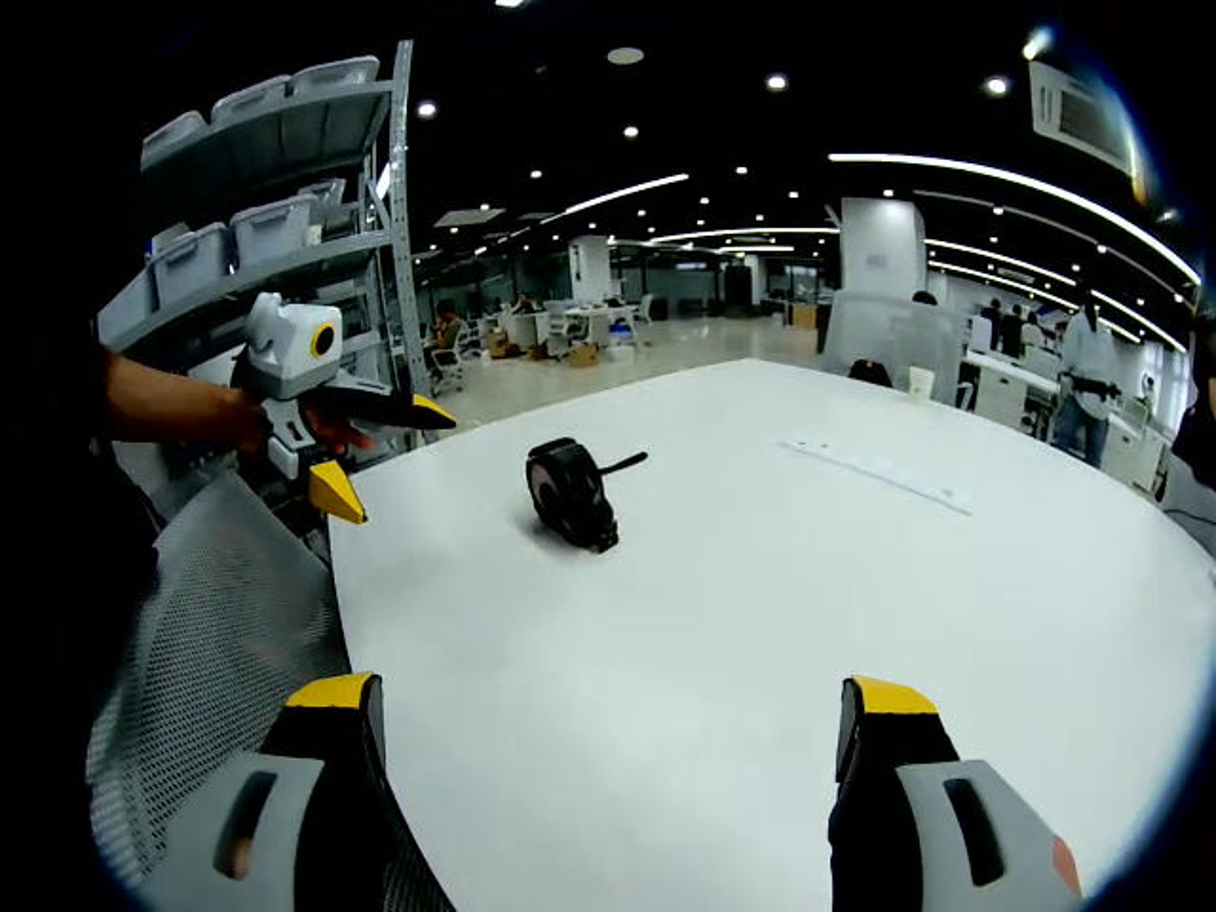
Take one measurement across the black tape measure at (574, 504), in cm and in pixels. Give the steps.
True size ≈ 8.3 cm
Edge pixels: (566, 539), (588, 453)
Apparent size = √((588 − 566)² + (539 − 453)²) = 89 px
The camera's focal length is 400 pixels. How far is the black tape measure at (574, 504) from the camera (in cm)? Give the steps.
Distance from the camera = focal length × true size ÷ apparent size = 400 × 8.3 ÷ 89 = 37.3 cm
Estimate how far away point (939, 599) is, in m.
0.245
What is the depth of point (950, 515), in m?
0.345
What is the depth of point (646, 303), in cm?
498.7
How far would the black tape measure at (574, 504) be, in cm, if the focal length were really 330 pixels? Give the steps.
Distance from the camera = focal length × true size ÷ apparent size = 330 × 8.3 ÷ 89 = 30.8 cm
